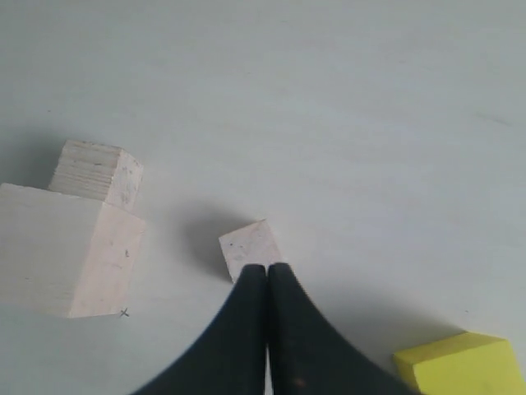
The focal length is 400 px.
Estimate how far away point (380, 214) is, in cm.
33.8
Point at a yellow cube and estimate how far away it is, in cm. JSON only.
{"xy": [466, 364], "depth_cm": 24.9}
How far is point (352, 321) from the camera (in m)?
0.317
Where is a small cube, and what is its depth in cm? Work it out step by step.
Location: (251, 244)
Edges: (225, 259), (273, 240)
Span in pixels = √((273 - 225)² + (259 - 240)²) = 52 px
True span ≈ 3.8 cm
Distance from the camera = focal length · true span / span in pixels = 400 · 3.8 / 52 = 29.2 cm
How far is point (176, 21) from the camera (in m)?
0.412
